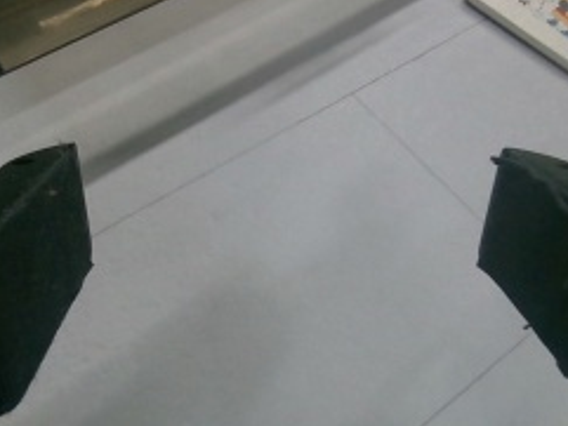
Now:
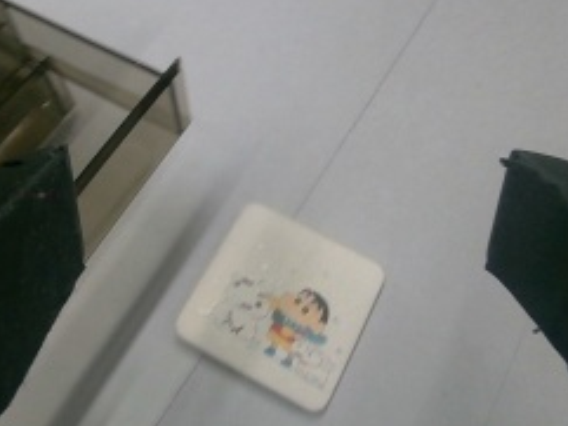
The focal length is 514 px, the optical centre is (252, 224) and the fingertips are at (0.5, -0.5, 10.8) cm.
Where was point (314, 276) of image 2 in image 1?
out of view
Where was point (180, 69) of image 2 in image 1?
out of view
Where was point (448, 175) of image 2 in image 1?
out of view
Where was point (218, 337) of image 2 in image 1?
[505, 1]
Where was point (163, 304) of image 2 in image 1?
out of view
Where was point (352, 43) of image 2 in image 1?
out of view
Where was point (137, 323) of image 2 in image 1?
out of view
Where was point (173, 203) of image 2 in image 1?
out of view
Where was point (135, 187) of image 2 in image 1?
out of view
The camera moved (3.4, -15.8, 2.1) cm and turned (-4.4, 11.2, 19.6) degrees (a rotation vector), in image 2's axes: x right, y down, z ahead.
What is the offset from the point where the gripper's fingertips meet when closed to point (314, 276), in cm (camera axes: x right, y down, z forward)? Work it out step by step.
Match in image 1: out of view, so can't triangulate
Depth by eye ≈ 18.5 cm
Right of the camera = (x - centre x) · depth / focal length = (314 - 252) · 18.5 / 514 = 2.2 cm
Down from the camera = (y - centre y) · depth / focal length = (276 - 224) · 18.5 / 514 = 1.9 cm
Offset = (right, down, depth) - fingertips = (2.2, 1.9, 18.5) - (0.5, -0.5, 10.8) = (1.7, 2.4, 7.7) cm
Would closing now pinch that exact spot? no
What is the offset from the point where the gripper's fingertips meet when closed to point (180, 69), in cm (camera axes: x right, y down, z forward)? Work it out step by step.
Match in image 1: out of view, so can't triangulate
Depth by eye ≈ 14.6 cm
Right of the camera = (x - centre x) · depth / focal length = (180 - 252) · 14.6 / 514 = -2.0 cm
Down from the camera = (y - centre y) · depth / focal length = (69 - 224) · 14.6 / 514 = -4.4 cm
Offset = (right, down, depth) - fingertips = (-2.0, -4.4, 14.6) - (0.5, -0.5, 10.8) = (-2.5, -3.9, 3.8) cm
Would closing now pinch that exact spot? no
